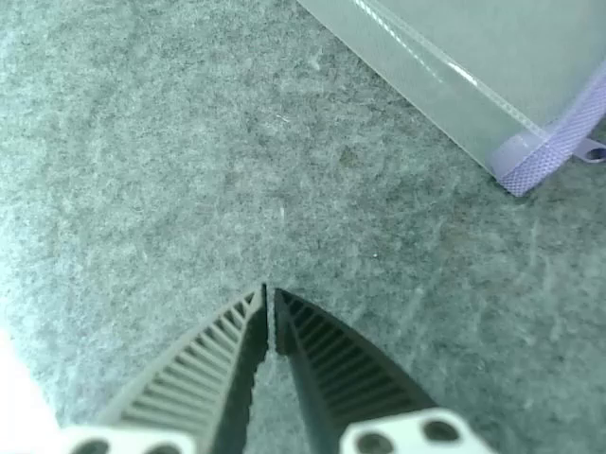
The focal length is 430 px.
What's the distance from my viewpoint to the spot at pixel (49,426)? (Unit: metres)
Approximately 0.147 meters.

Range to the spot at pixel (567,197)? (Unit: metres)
Approximately 0.161 meters.

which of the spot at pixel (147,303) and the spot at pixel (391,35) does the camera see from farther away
The spot at pixel (391,35).

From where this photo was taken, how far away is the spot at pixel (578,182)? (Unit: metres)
Approximately 0.162 meters.

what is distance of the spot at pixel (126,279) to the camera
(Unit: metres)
Approximately 0.161 meters.

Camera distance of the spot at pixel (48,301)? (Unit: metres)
Approximately 0.160 meters.

